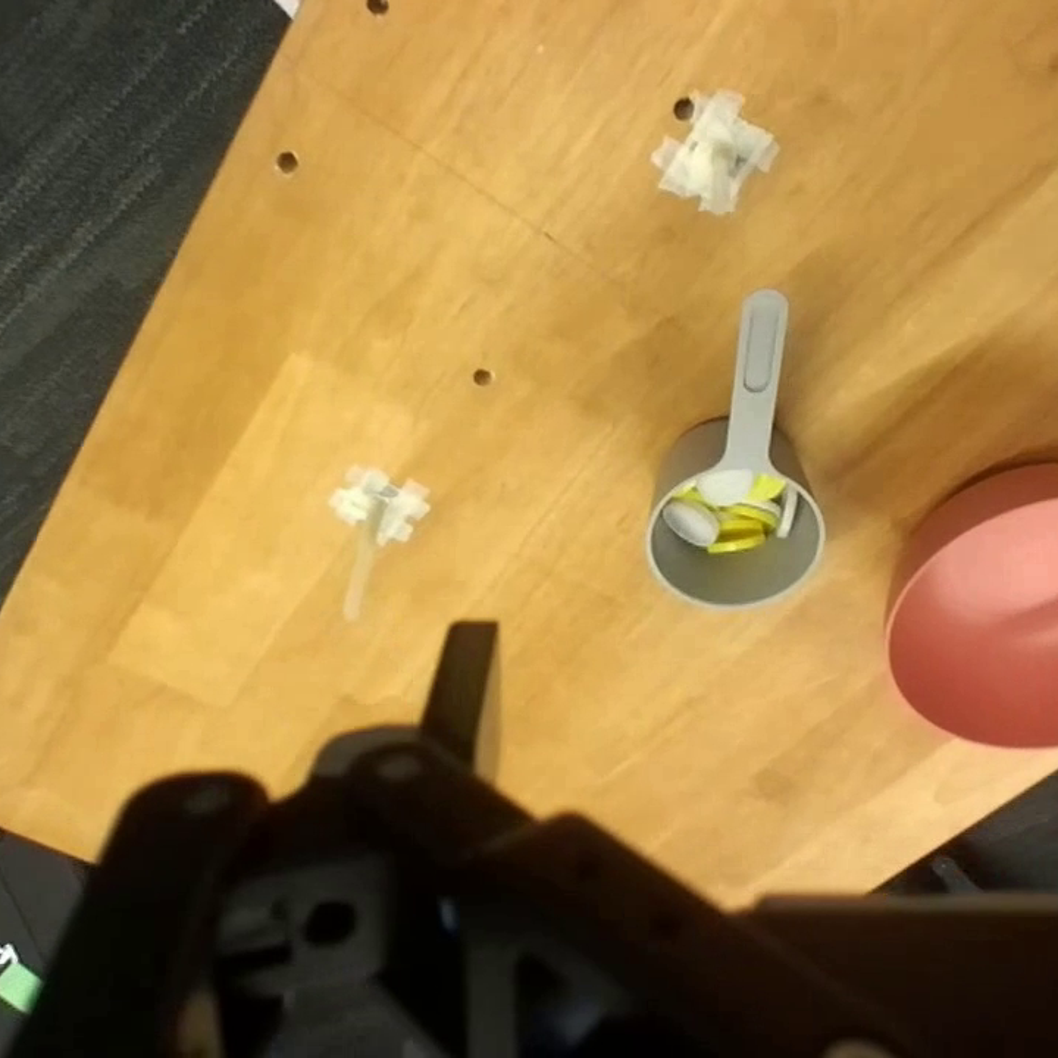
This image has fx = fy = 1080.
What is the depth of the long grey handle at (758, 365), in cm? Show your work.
Physical span ≈ 8.1 cm
Endpoints: (744, 467), (770, 290)
Span in the image = √((770 - 744)² + (467 - 290)²) = 179 px
Distance from the camera = focal length × physical span / span in the image = 1080 × 8.1 / 179 = 48.9 cm
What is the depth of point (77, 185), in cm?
124.5
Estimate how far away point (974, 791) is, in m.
0.706
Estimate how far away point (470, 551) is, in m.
0.604
